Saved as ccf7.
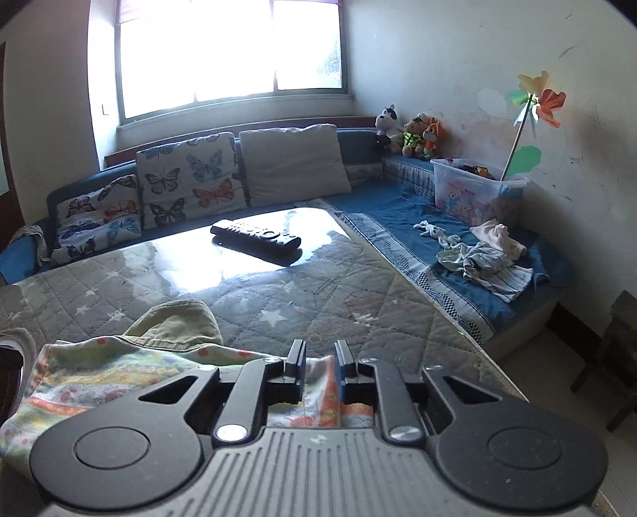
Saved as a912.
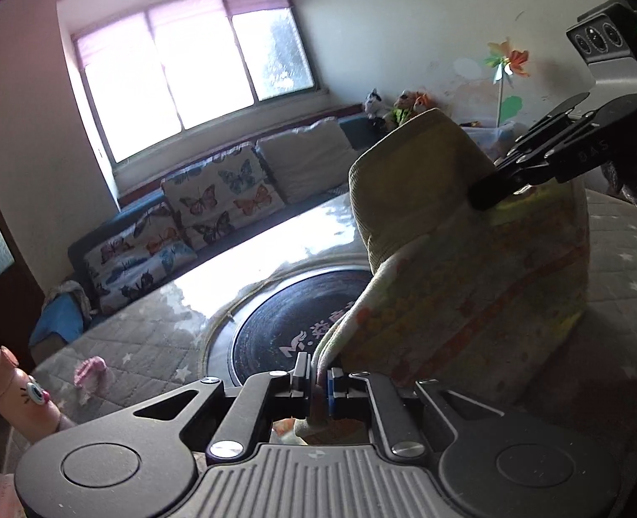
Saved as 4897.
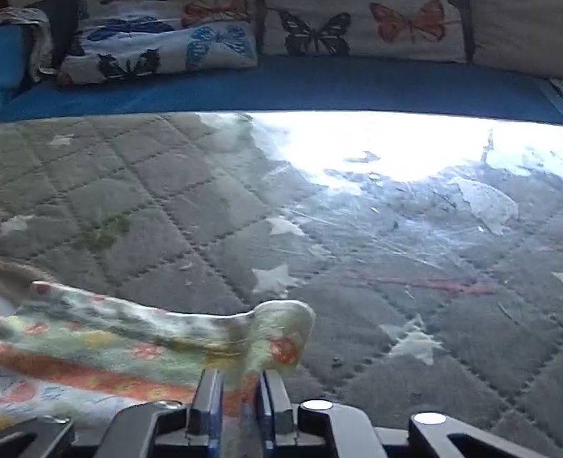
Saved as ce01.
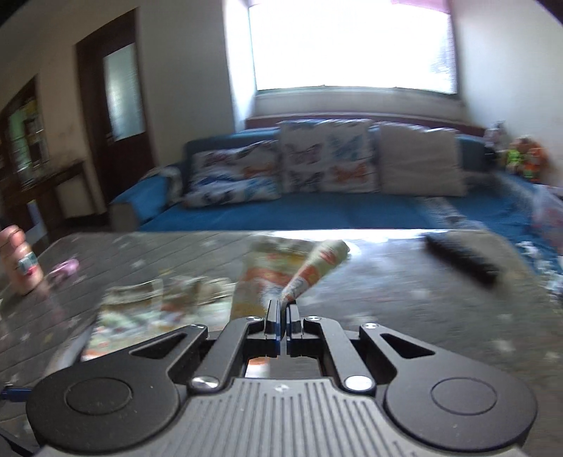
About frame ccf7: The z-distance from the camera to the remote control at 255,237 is 0.41 m.
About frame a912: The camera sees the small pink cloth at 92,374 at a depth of 0.37 m.
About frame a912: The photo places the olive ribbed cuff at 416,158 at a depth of 0.18 m.
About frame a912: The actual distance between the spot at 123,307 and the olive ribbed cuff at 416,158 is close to 1.56 m.
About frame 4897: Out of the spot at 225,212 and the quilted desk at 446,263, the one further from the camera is the spot at 225,212.
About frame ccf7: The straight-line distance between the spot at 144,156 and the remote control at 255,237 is 1.47 m.
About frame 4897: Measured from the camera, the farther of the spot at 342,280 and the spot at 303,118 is the spot at 303,118.
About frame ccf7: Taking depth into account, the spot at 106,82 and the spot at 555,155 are 2.84 m apart.
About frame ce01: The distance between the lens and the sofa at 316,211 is 1.35 m.
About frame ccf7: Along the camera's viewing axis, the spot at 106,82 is 1.45 m out.
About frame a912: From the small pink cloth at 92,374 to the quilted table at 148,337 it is 0.12 m.
